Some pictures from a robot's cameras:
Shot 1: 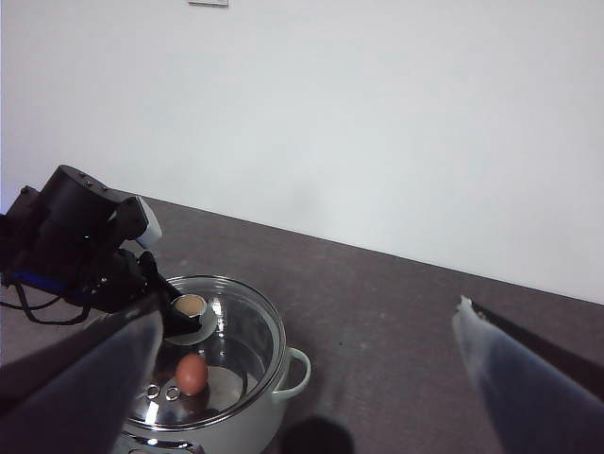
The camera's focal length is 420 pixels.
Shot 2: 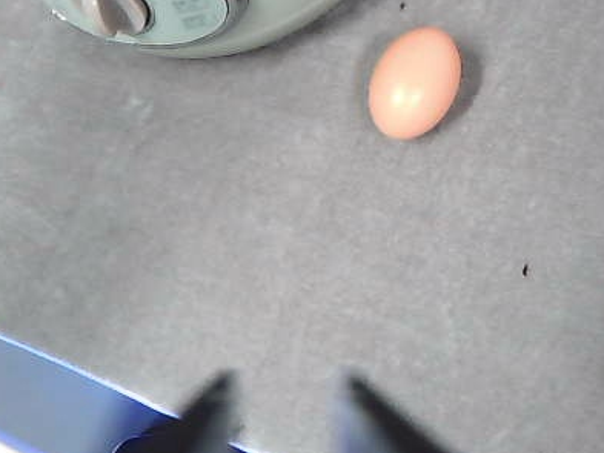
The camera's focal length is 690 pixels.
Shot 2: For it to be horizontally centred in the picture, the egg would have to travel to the left.
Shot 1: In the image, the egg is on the left.
